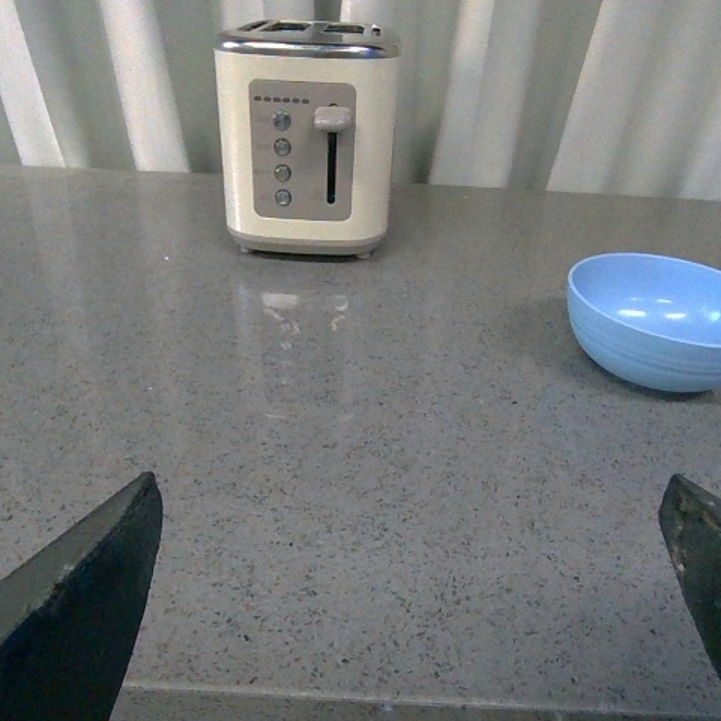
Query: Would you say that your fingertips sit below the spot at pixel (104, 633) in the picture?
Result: No.
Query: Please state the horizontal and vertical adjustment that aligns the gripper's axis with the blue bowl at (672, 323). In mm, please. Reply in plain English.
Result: Shift 226 mm right and 118 mm down.
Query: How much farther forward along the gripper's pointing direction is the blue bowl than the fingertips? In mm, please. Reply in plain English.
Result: 313 mm from the fingertips.
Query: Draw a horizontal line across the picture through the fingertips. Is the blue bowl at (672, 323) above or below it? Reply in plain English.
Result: In the picture, the blue bowl at (672, 323) is above the fingertips.
